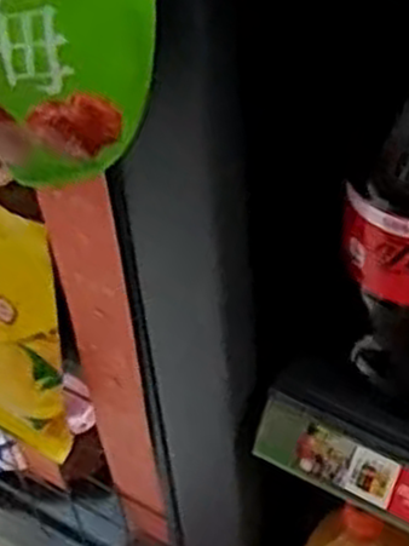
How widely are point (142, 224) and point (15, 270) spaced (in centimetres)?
12.6

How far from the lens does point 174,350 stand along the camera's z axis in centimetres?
58.5

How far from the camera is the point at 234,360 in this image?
568mm

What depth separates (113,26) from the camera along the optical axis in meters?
0.394

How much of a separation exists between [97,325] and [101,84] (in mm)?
238

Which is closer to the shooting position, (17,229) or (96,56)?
(96,56)

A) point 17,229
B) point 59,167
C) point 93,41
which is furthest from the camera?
point 17,229

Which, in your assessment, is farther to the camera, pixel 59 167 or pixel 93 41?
pixel 59 167

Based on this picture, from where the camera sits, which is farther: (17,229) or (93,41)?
(17,229)

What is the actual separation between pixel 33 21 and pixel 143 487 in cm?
40.3

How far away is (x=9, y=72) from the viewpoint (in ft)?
1.363

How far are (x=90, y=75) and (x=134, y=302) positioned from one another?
192 mm

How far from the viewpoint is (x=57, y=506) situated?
929mm

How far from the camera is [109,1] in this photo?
0.391 metres

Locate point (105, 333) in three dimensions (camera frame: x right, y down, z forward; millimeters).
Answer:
(-62, 39, 617)

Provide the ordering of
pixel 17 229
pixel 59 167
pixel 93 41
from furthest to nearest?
pixel 17 229 > pixel 59 167 > pixel 93 41

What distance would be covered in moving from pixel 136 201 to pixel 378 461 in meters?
0.207

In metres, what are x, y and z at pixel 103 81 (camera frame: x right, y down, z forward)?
(-0.041, -0.078, 0.405)

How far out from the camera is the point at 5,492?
0.948 metres

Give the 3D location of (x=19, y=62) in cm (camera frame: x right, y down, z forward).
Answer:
(-7.6, -8.7, 41.0)

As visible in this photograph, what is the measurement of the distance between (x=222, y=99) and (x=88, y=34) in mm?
70

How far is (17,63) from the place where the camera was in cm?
41.1

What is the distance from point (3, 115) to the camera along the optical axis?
0.437m
